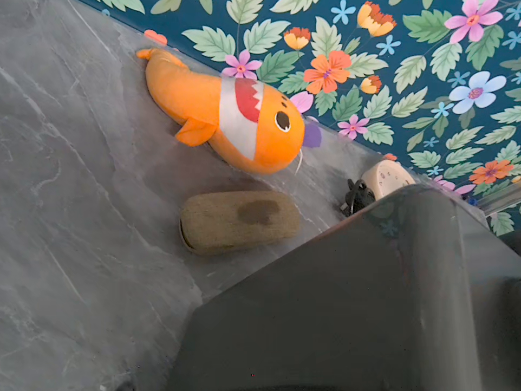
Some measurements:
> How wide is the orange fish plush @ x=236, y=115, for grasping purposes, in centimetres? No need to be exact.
8 cm wide.
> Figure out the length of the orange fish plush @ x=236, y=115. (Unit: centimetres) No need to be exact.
Somewhere around 20 cm.
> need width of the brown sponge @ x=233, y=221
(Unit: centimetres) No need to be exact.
Somewhere near 6 cm.
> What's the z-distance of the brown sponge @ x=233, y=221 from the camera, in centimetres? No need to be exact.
40 cm.
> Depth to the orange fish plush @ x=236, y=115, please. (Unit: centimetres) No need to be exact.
About 41 cm from the camera.
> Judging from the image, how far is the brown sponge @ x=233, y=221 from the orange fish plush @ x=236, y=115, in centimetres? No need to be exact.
Somewhere around 11 cm.
